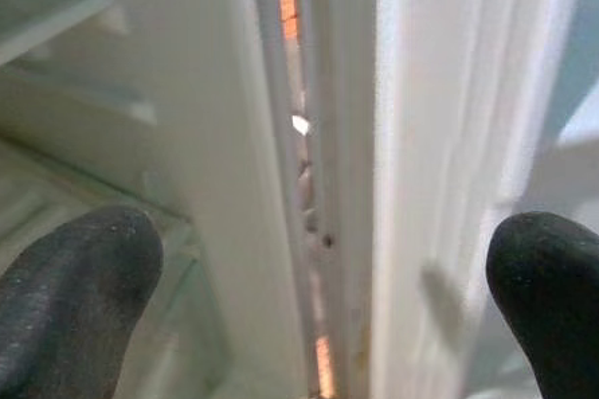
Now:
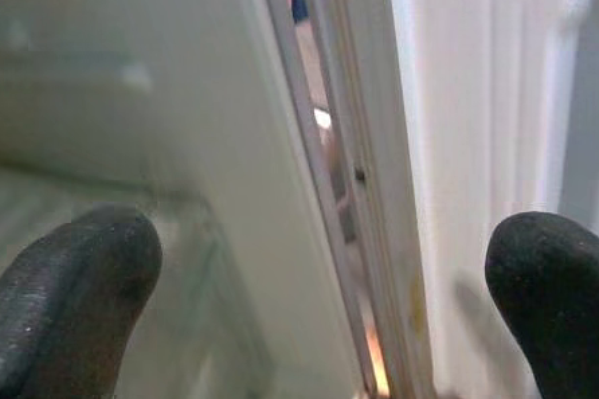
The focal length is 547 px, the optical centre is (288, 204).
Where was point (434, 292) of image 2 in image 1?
[379, 338]
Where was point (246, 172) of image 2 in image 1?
[230, 210]
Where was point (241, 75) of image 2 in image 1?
[237, 138]
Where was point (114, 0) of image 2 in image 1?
[133, 51]
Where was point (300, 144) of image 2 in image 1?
[281, 201]
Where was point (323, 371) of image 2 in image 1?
[274, 373]
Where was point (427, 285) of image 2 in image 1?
[374, 332]
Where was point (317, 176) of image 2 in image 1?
[292, 229]
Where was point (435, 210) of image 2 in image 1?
[388, 282]
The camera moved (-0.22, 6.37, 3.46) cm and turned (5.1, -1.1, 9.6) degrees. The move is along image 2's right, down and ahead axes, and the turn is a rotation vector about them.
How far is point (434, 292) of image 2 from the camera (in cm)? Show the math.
Match in image 1: (379, 338)
Lens distortion: small
With the camera's turn undone = (379, 338) rotated by (-5.1, 1.1, -9.6) degrees = (418, 373)
Parallax in y = 373 − 292 = 81 px
Pixels from centre = 373 − 204 = 169 px
Depth = (focal length × move down − pixels from centre × move ahead) / parallax = (547 × 6.37 − 169 × 3.46) / 81 = (3484.39 − 584.74) / 81 = 2899.65 / 81 = 35.8 cm
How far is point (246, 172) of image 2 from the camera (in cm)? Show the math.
Match in image 1: (230, 210)
Lens distortion: small
With the camera's turn undone = (230, 210) rotated by (-5.1, 1.1, -9.6) degrees = (246, 267)
Parallax in y = 267 − 172 = 95 px
Pixels from centre = 267 − 204 = 63 px
Depth = (focal length × move down − pixels from centre × move ahead) / parallax = (547 × 6.37 − 63 × 3.46) / 95 = (3484.39 − 217.98) / 95 = 3266.41 / 95 = 34.4 cm
